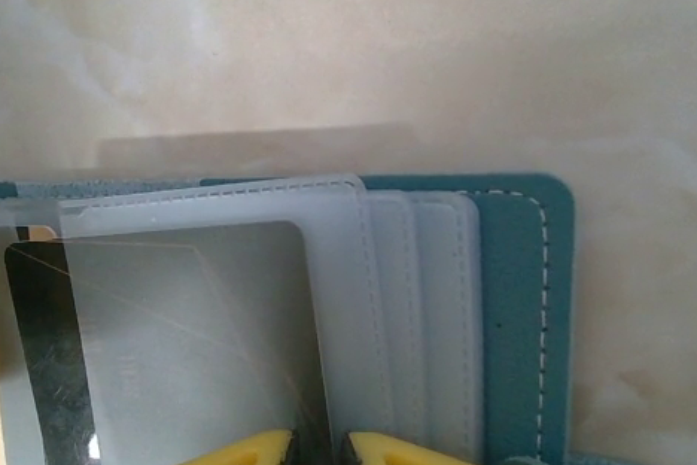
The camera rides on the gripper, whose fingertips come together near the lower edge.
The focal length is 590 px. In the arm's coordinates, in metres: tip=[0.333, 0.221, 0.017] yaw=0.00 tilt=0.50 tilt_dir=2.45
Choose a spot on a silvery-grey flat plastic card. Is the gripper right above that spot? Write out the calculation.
Silvery-grey flat plastic card: at (201, 336)
Going straight down, the gripper lands at: (324, 458)
Gap right in the image ~ -0.020 m
Gap up in the image ~ 0.019 m
Image right, in the arm's axes = (cos(yaw), sin(yaw)) = (cos(0.00), sin(0.00)) = (1.000, 0.000)
Image up, in the arm's axes = (-sin(yaw), cos(yaw)) = (0.000, 1.000)
Move = gap right * image right + gap up * image up = -0.020 * (1.000, 0.000) + 0.019 * (0.000, 1.000) = (-0.020, 0.019) m
Target = tip + move = (0.333, 0.221) + (-0.020, 0.019) = (0.313, 0.240) m
Distance to move = sqrt((-0.020)**2 + 0.019**2) = 0.028 m
Lined up (within 0.02 m)? 0.028 >= 0.02, so no
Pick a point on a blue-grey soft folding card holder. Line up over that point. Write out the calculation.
Blue-grey soft folding card holder: at (522, 321)
Going straight down, the gripper lands at: (324, 458)
Gap right in the image ~ 0.029 m
Gap up in the image ~ 0.025 m
Image right, in the arm's axes = (cos(yaw), sin(yaw)) = (cos(0.00), sin(0.00)) = (1.000, 0.000)
Image up, in the arm's axes = (-sin(yaw), cos(yaw)) = (0.000, 1.000)
Move = gap right * image right + gap up * image up = 0.029 * (1.000, 0.000) + 0.025 * (0.000, 1.000) = (0.029, 0.025) m
Target = tip + move = (0.333, 0.221) + (0.029, 0.025) = (0.362, 0.246) m
Distance to move = sqrt(0.029**2 + 0.025**2) = 0.038 m
Already lined up (within 0.02 m)? 0.038 >= 0.02, so no
